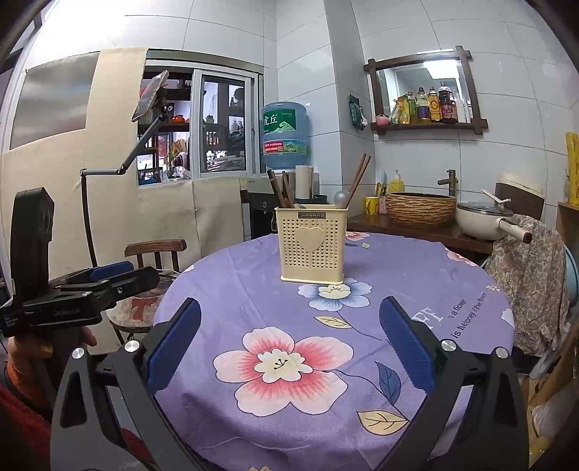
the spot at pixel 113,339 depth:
32 in.
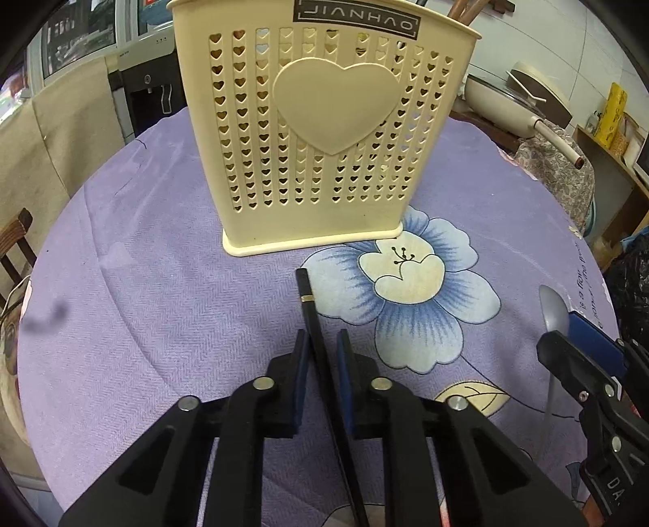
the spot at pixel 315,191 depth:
5 in.
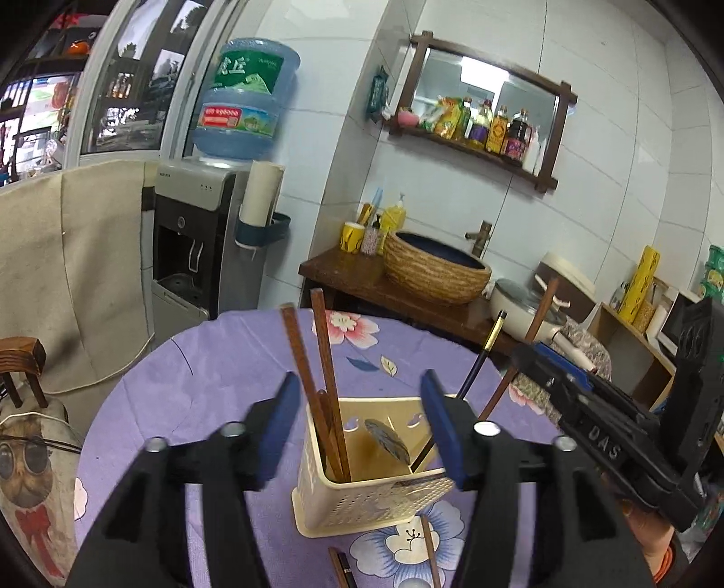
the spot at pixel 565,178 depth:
35 in.
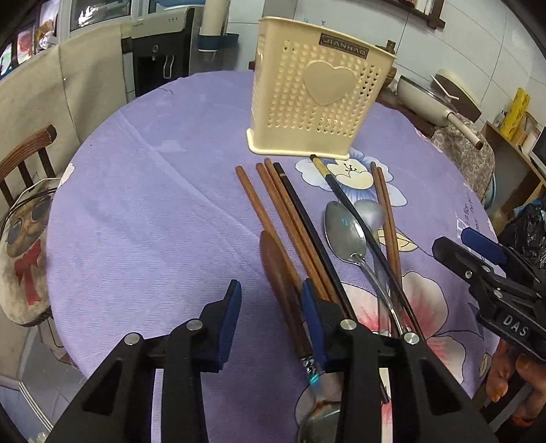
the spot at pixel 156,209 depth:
7 in.
